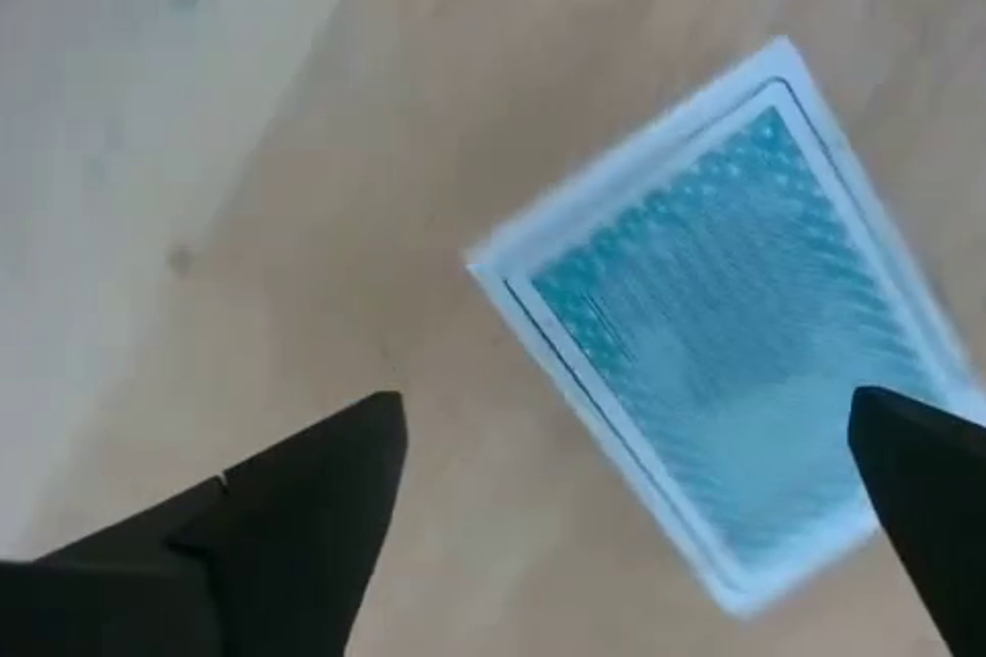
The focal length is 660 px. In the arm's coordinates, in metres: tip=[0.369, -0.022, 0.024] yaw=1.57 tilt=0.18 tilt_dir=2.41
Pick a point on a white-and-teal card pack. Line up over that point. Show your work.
White-and-teal card pack: at (733, 320)
Going straight down, the gripper lands at: (603, 374)
Offset right in the picture: about 0.025 m
Offset up in the picture: about 0.010 m
Picture right, in the arm's axes = (cos(yaw), sin(yaw)) = (cos(1.57), sin(1.57)) = (0.001, 1.000)
Picture up, in the arm's axes = (-sin(yaw), cos(yaw)) = (-1.000, 0.001)
Move = offset right * picture right + offset up * picture up = 0.025 * (0.001, 1.000) + 0.010 * (-1.000, 0.001) = (-0.010, 0.025) m
New position = tip + move = (0.369, -0.022) + (-0.010, 0.025) = (0.359, 0.003) m
Length of the move = sqrt((-0.010)^2 + 0.025^2) = 0.027 m
Lined up before moving (within 0.02 m)? 0.027 >= 0.02, so no
